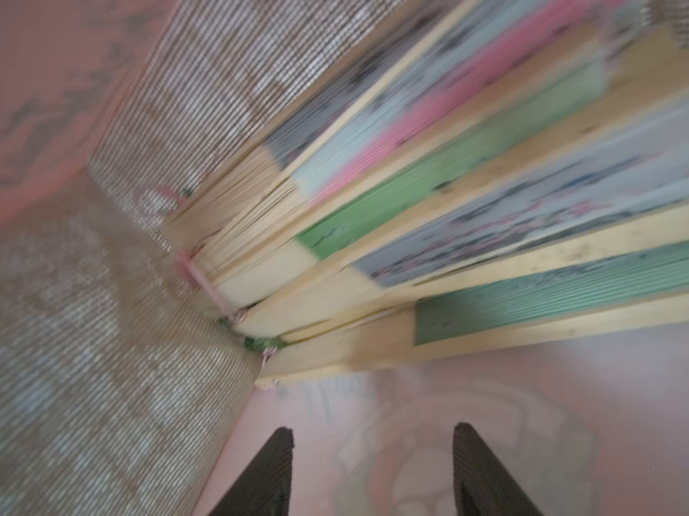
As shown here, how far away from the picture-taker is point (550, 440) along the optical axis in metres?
0.117

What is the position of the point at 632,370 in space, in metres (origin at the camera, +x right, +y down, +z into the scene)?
(0.112, 0.041, 0.112)

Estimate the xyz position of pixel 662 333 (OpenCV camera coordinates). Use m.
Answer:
(0.123, 0.027, 0.112)

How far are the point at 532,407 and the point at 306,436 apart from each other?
0.121m

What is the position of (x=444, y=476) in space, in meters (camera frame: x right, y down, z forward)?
(0.045, 0.092, 0.129)

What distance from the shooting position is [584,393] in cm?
11.7

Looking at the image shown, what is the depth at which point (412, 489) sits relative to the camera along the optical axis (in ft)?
0.436

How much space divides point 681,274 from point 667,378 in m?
0.037

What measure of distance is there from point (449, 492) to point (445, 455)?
0.044ft

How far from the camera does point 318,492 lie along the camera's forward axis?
15.3 cm

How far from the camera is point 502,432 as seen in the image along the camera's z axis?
12.5cm

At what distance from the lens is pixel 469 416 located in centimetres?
13.4

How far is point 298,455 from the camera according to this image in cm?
16.9

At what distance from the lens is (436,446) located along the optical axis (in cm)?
13.5

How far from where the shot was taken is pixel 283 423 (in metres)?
0.185
